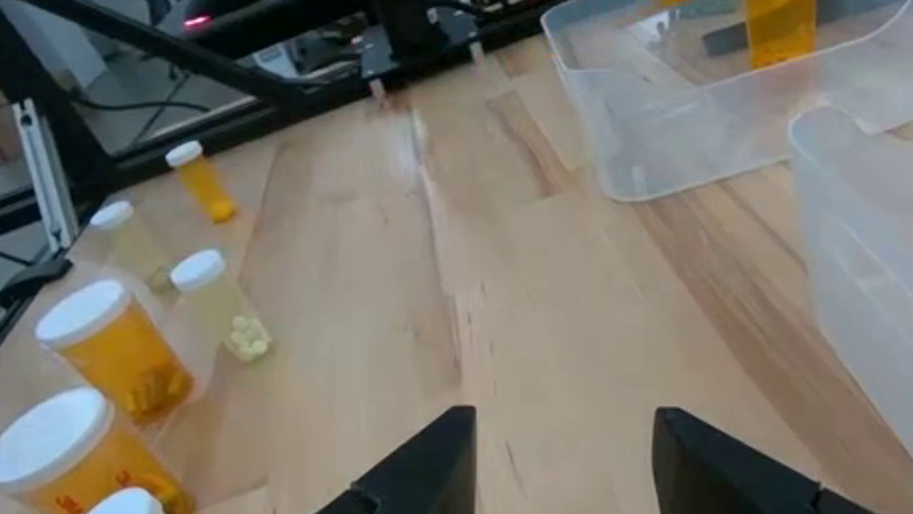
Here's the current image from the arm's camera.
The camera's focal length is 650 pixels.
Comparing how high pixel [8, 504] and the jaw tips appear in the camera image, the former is lower.
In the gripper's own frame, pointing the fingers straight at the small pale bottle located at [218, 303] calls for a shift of 163 mm left and 53 mm down.
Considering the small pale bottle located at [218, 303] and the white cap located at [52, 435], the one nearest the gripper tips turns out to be the white cap.
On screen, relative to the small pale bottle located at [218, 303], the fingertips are lower.
